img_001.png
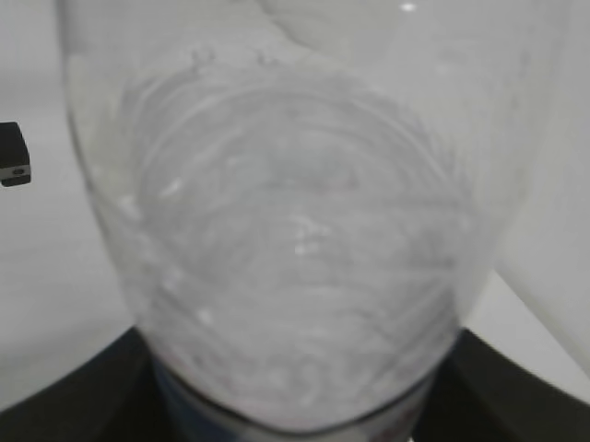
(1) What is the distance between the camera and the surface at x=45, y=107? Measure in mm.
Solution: about 516 millimetres
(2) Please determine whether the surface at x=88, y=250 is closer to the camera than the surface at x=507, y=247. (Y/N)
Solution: Y
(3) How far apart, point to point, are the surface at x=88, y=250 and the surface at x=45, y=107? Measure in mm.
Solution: about 225 millimetres
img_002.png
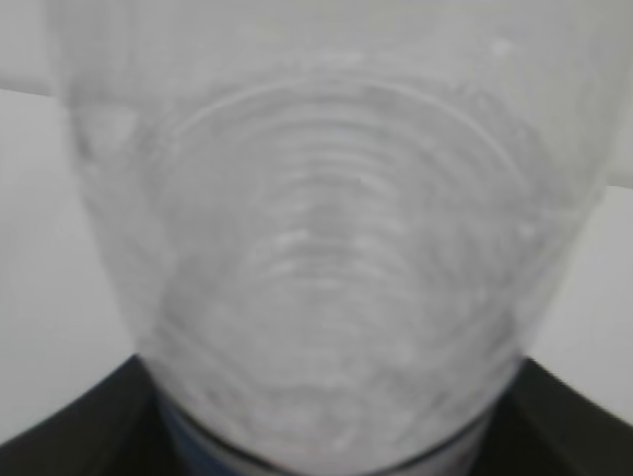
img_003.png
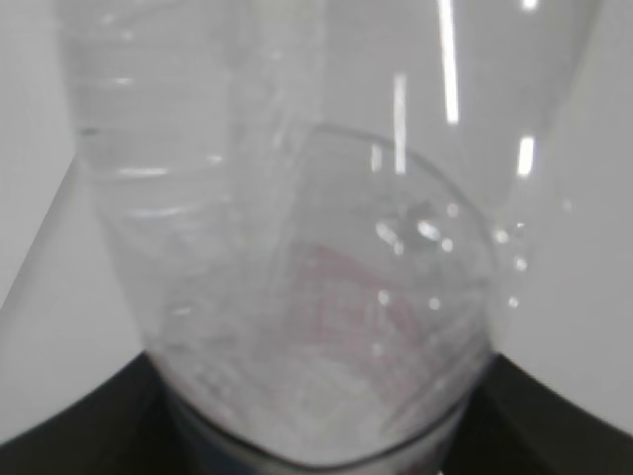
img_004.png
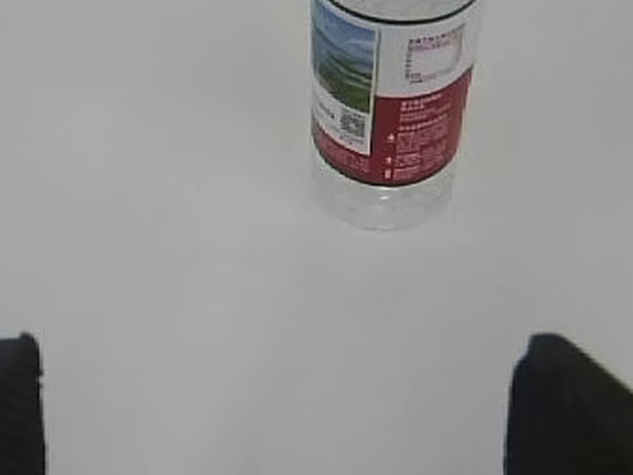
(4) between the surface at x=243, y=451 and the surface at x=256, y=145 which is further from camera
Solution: the surface at x=256, y=145
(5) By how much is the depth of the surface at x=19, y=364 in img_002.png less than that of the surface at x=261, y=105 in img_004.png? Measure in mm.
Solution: 131 millimetres
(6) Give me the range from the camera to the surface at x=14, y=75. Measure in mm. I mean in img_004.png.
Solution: about 460 millimetres
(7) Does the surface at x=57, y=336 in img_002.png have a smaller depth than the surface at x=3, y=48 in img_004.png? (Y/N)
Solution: Y
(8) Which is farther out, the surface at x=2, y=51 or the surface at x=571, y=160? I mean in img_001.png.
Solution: the surface at x=2, y=51
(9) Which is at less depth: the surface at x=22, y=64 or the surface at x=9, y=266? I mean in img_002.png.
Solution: the surface at x=9, y=266
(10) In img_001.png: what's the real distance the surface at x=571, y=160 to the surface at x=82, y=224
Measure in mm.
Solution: about 442 millimetres
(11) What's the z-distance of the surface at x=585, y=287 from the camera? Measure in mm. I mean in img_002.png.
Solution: about 345 millimetres
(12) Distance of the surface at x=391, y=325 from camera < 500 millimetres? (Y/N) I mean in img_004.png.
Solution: Y
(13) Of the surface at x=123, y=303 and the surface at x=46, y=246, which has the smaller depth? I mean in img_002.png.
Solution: the surface at x=123, y=303
